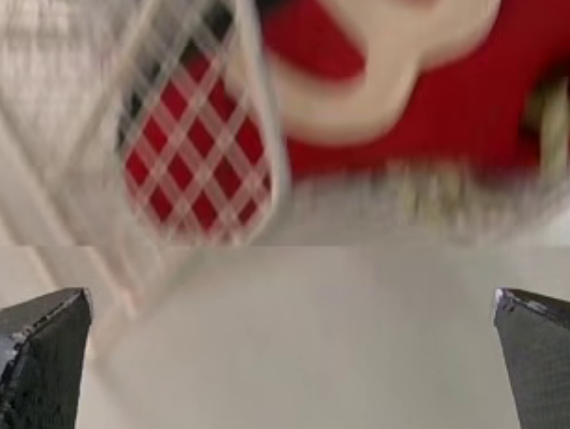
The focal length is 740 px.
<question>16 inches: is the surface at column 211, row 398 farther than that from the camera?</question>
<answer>no</answer>
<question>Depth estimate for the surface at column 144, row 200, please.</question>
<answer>0.183 meters</answer>
